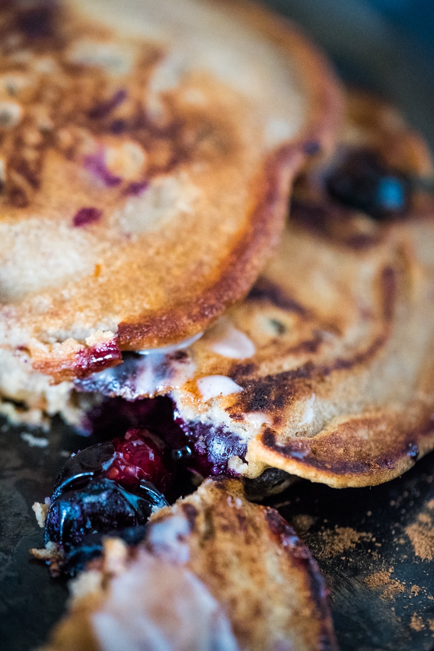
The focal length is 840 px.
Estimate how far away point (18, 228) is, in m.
0.11
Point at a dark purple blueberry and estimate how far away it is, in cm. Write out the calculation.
Pixel: (98, 509)
Opposite edges: (46, 521), (162, 494)
Size in pixels = sqrt((162 - 46)**2 + (521 - 494)**2) = 119 px
True size ~ 1.4 cm
Depth = focal length * true size / size in pixels = 840 * 1.4 / 119 = 9.9 cm
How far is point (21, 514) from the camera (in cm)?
10.3
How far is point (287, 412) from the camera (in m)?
0.11
